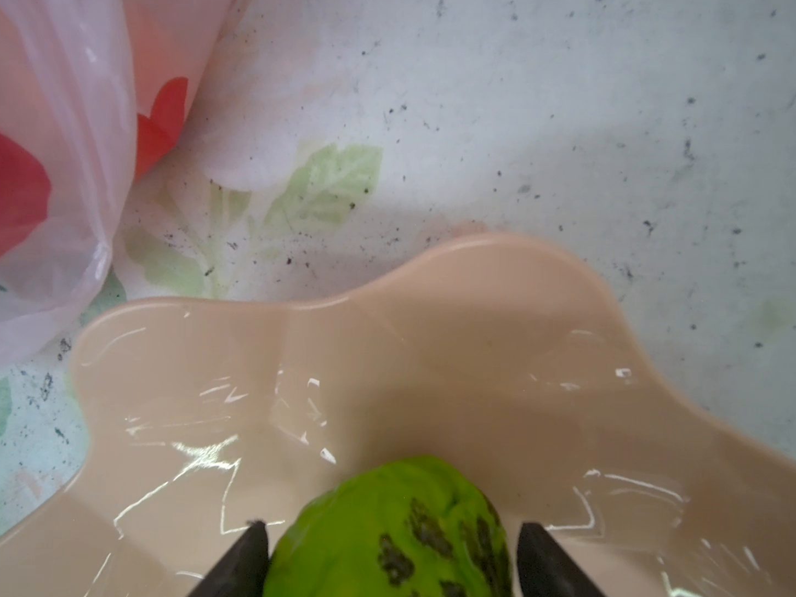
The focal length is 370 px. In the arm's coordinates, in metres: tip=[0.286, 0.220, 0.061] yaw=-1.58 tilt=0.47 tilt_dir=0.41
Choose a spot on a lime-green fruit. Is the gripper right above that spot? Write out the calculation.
Lime-green fruit: at (391, 558)
Going straight down, the gripper lands at: (389, 546)
Gap right in the image ≈ 0.005 m
Gap up in the image ≈ 0.011 m, after correcting for the viewing angle (in raw pixels, the point is below the landing spot)
Image right, in the arm's axes = (cos(yaw), sin(yaw)) = (cos(-1.58), sin(-1.58)) = (-0.009, -1.000)
Image up, in the arm's axes = (-sin(yaw), cos(yaw)) = (1.000, -0.009)
Move = gap right × image right + gap up × image up = 0.005 × (-0.009, -1.000) + 0.011 × (1.000, -0.009) = (0.011, -0.005) m
Goal = tip + move = (0.286, 0.220) + (0.011, -0.005) = (0.297, 0.215) m
Distance to move = √(0.011² + (-0.005)²) = 0.012 m
Lined up (within 0.02 m)? 0.012 < 0.02, so yes
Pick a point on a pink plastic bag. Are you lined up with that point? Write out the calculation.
Pink plastic bag: at (77, 78)
Going straight down, the gripper lands at: (389, 546)
Gap right in the image ≈ -0.076 m
Gap up in the image ≈ 0.110 m
Image right, in the arm's axes = (cos(yaw), sin(yaw)) = (cos(-1.58), sin(-1.58)) = (-0.009, -1.000)
Image up, in the arm's axes = (-sin(yaw), cos(yaw)) = (1.000, -0.009)
Move = gap right × image right + gap up × image up = -0.076 × (-0.009, -1.000) + 0.110 × (1.000, -0.009) = (0.111, 0.075) m
Goal = tip + move = (0.286, 0.220) + (0.111, 0.075) = (0.397, 0.295) m
Distance to move = √(0.111² + 0.075²) = 0.134 m
Lined up (within 0.02 m)? 0.134 ≥ 0.02, so no
